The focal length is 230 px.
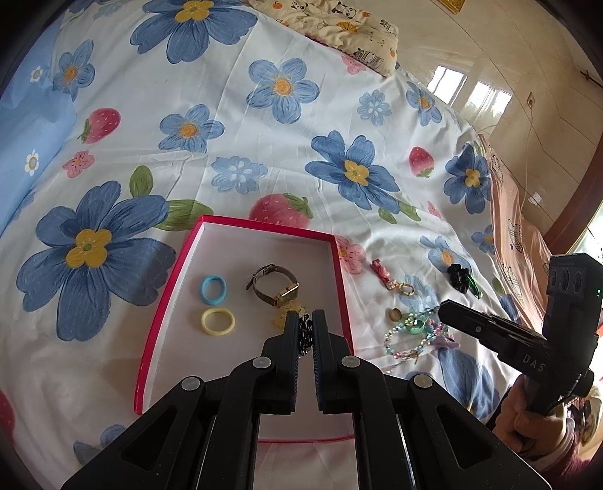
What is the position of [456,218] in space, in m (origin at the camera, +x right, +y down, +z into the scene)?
(0.558, -0.147, 0.720)

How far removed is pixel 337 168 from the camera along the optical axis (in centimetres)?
56.5

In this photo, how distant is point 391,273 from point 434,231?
0.977ft

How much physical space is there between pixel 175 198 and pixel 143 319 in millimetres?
218

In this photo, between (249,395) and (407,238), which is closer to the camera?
(249,395)

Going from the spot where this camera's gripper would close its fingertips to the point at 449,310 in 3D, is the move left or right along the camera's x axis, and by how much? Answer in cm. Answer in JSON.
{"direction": "right", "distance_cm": 12.1}

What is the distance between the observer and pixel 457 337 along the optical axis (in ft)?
1.10

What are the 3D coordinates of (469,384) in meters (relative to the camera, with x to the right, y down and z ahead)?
(0.255, 0.197, 0.255)

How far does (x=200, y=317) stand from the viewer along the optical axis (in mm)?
246

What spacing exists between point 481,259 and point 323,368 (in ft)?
2.78

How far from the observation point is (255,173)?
441 millimetres

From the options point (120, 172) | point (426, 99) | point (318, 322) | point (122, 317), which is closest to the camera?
point (318, 322)

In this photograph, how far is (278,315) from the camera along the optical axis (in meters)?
0.27

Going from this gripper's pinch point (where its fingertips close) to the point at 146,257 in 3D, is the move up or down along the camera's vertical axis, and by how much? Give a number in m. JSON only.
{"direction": "up", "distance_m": 0.036}

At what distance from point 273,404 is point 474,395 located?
1.218 feet

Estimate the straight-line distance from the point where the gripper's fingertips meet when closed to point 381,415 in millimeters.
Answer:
82

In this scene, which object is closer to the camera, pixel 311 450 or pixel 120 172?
pixel 311 450

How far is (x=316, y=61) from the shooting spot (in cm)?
40.6

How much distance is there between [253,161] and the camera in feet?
1.49

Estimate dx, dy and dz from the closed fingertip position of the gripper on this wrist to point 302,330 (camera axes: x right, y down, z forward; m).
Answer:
(-0.001, 0.002, -0.017)

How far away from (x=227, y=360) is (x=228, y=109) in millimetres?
491

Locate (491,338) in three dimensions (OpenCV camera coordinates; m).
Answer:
(0.142, 0.061, 0.127)

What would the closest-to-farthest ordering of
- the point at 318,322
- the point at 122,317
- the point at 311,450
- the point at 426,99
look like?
1. the point at 318,322
2. the point at 311,450
3. the point at 122,317
4. the point at 426,99

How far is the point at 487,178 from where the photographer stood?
67.4 centimetres

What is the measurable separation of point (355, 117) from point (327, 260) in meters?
0.44

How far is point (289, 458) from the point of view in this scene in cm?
15.5

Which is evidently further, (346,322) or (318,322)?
(346,322)
